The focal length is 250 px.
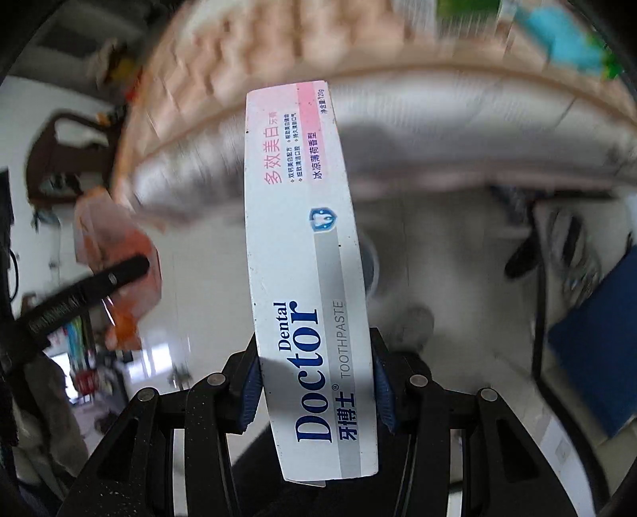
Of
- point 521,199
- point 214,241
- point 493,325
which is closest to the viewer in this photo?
point 521,199

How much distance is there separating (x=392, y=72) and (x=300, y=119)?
0.414 feet

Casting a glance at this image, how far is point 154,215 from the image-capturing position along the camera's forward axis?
0.347 meters

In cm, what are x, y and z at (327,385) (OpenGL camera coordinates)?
(0.4, -4.7, -9.2)

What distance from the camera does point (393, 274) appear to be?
0.866m

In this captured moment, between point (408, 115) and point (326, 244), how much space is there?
15.6 centimetres

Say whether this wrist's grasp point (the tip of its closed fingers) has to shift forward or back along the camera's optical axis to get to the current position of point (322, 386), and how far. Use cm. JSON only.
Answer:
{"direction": "back", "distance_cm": 3.7}

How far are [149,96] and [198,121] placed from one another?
211 millimetres

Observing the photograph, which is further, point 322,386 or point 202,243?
point 202,243

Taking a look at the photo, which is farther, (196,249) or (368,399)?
(196,249)

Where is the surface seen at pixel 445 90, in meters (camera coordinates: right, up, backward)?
(0.105, 0.147, -0.139)

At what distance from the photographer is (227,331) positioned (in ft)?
3.623

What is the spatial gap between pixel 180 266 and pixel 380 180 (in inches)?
48.49

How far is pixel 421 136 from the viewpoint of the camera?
19.3 centimetres

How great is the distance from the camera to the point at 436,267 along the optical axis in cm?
81.5

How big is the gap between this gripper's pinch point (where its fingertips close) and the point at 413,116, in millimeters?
189

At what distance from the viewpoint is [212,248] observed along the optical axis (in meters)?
1.124

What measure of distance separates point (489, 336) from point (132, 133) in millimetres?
1186

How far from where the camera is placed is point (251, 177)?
103 millimetres

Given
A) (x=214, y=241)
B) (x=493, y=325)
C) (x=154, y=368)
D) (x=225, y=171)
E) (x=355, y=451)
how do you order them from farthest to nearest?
(x=154, y=368)
(x=214, y=241)
(x=493, y=325)
(x=225, y=171)
(x=355, y=451)

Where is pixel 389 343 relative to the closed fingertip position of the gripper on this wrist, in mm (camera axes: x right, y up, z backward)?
(255, -222, -681)

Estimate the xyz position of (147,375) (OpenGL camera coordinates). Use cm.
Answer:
(-126.2, -78.6, -137.5)

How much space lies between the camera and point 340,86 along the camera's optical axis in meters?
0.165

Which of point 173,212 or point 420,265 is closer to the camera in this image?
point 173,212

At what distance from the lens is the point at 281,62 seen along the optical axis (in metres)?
0.184

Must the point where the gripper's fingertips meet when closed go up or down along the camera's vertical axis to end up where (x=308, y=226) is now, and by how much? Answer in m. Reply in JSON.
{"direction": "up", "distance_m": 0.054}
